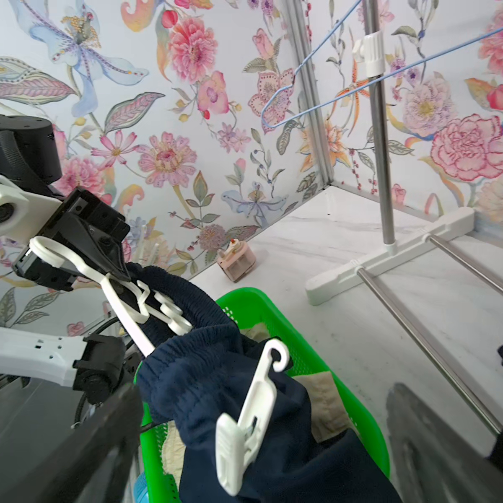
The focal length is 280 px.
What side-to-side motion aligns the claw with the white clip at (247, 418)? 0.8 centimeters to the left.
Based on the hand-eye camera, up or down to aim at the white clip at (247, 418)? Down.
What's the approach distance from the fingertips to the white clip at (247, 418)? ~2.5 centimeters.
